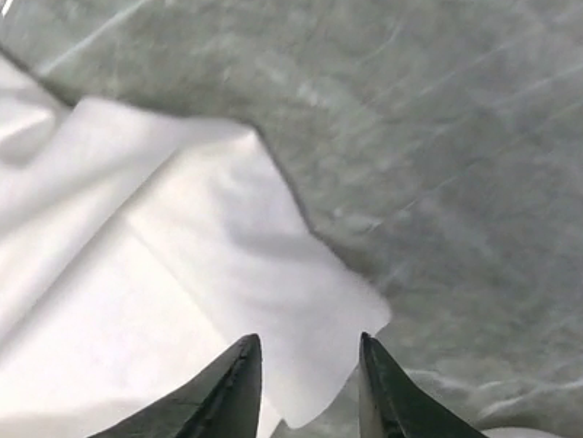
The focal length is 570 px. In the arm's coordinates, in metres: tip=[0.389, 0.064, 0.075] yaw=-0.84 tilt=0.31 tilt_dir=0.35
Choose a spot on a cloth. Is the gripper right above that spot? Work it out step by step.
Cloth: pixel (57, 262)
Going straight down, the gripper lands at: (294, 232)
Gap right in the image: about -0.083 m
Gap up in the image: about -0.005 m
Image right, in the arm's axes = (cos(yaw), sin(yaw)) = (cos(-0.84), sin(-0.84)) = (0.667, -0.745)
Image up, in the arm's axes = (-sin(yaw), cos(yaw)) = (0.745, 0.667)
Move = gap right * image right + gap up * image up = -0.083 * (0.667, -0.745) + (-0.005) * (0.745, 0.667) = (-0.059, 0.059) m
Goal = tip + move = (0.389, 0.064) + (-0.059, 0.059) = (0.330, 0.123) m
Distance to move = sqrt((-0.059)^2 + 0.059^2) = 0.083 m
Lined up (within 0.02 m)? 0.083 >= 0.02, so no
